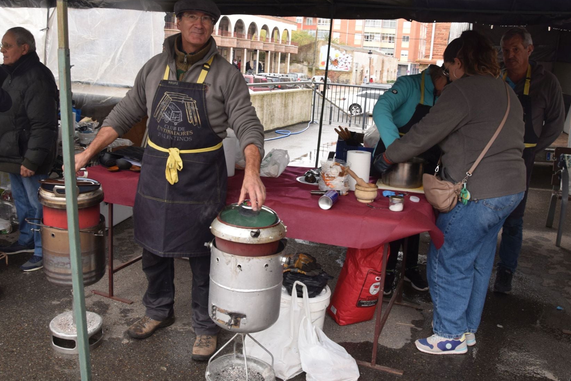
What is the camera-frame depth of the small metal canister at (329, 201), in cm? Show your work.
Edges: (335, 190), (320, 208)
True size across the view ≈ 12.7 cm
Apparent size = √((335 - 320)² + (208 - 190)²) = 23 px
Focal length ≈ 480 px
Depth = focal length · true size / apparent size = 480 · 12.7 / 23 = 265.0 cm
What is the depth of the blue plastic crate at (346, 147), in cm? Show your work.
Edges: (336, 143), (373, 152)
True size across the view ≈ 28.3 cm
Apparent size = √((373 - 336)² + (152 - 143)²) = 38 px
Depth = focal length · true size / apparent size = 480 · 28.3 / 38 = 357.5 cm
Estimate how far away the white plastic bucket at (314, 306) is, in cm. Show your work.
Edges: (281, 291), (329, 304)
True size across the view ≈ 27.3 cm
Apparent size = √((329 - 281)² + (304 - 291)²) = 50 px
Depth = focal length · true size / apparent size = 480 · 27.3 / 50 = 262.1 cm
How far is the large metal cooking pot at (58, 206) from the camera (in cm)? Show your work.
Edges: (38, 196), (103, 196)
True size across the view ≈ 32.7 cm
Apparent size = 103 - 38 = 65 px
Depth = focal length · true size / apparent size = 480 · 32.7 / 65 = 241.5 cm
